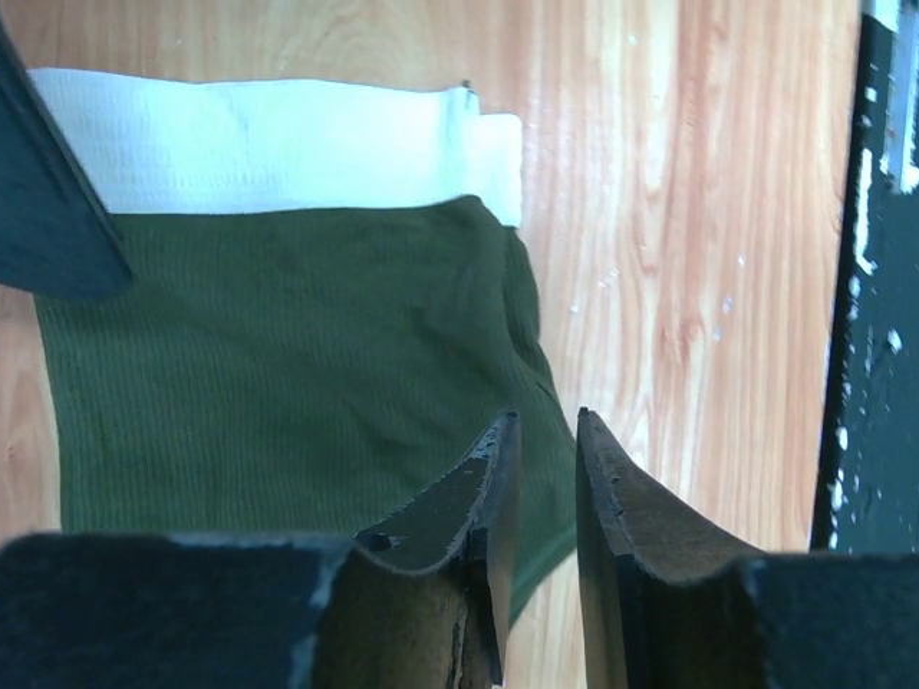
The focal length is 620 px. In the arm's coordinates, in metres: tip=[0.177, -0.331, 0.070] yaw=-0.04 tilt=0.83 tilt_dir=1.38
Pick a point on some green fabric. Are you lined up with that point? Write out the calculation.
Green fabric: at (299, 369)
Where the gripper would land, going straight down: (520, 392)
Offset right in the image ≈ -0.068 m
Offset up in the image ≈ 0.007 m
Image right, in the arm's axes = (cos(yaw), sin(yaw)) = (cos(-0.04), sin(-0.04)) = (0.999, -0.040)
Image up, in the arm's axes = (-sin(yaw), cos(yaw)) = (0.040, 0.999)
Move = offset right × image right + offset up × image up = -0.068 × (0.999, -0.040) + 0.007 × (0.040, 0.999) = (-0.068, 0.010) m
New position = tip + move = (0.177, -0.331) + (-0.068, 0.010) = (0.109, -0.321) m
Distance to move = √((-0.068)² + 0.010²) = 0.069 m
Lined up (within 0.02 m)? 0.069 ≥ 0.02, so no
